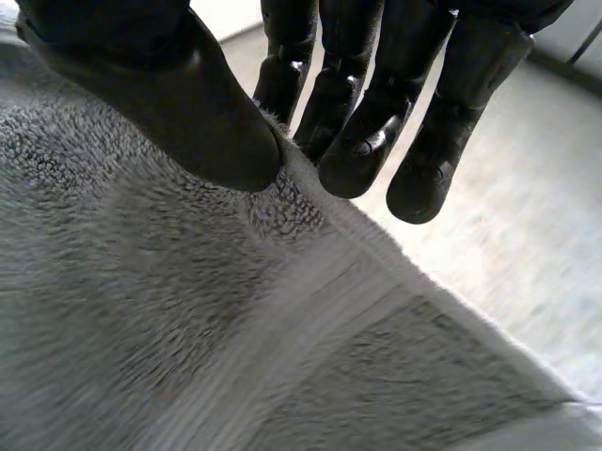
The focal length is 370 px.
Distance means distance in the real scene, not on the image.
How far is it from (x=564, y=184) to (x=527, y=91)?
353mm

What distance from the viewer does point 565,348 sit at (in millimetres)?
650

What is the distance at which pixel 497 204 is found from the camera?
81.9cm

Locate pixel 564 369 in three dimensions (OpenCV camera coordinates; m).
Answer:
(0.454, 0.251, 0.623)

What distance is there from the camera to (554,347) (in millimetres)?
649

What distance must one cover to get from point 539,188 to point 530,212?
0.286 feet

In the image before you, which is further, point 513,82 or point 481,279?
point 513,82

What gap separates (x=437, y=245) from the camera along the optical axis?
2.437 feet

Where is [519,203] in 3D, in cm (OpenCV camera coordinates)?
(49.8, -4.3, 82.6)

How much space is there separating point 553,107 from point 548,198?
0.363m

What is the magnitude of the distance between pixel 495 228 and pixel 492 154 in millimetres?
227

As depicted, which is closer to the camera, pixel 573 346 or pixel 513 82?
pixel 573 346

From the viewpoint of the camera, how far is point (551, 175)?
34.86 inches

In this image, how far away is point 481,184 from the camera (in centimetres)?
84.8

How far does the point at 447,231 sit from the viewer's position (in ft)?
2.510

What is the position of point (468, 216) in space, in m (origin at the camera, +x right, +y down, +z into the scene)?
(0.368, -0.013, 0.793)

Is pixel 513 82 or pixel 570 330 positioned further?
pixel 513 82

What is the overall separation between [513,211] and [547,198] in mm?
107

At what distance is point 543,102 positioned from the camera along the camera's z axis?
3.432ft

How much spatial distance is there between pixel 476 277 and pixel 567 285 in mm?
187

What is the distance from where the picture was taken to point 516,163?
89.5 centimetres
